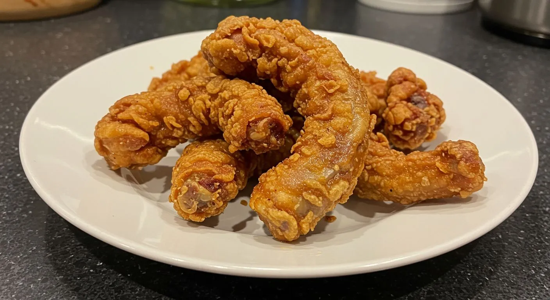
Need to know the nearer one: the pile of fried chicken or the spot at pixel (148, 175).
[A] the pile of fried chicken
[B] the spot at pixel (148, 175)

A

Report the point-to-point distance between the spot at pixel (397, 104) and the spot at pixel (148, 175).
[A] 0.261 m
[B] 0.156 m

B

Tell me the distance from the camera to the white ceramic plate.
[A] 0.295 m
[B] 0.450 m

A

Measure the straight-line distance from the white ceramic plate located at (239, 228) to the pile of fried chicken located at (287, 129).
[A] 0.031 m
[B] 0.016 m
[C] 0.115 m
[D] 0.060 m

D

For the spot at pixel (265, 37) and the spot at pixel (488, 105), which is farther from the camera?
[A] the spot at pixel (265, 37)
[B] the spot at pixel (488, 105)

B

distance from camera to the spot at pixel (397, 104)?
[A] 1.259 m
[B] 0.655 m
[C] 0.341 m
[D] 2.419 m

C

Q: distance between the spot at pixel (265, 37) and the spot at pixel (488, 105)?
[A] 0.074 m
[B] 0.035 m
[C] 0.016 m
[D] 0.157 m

D

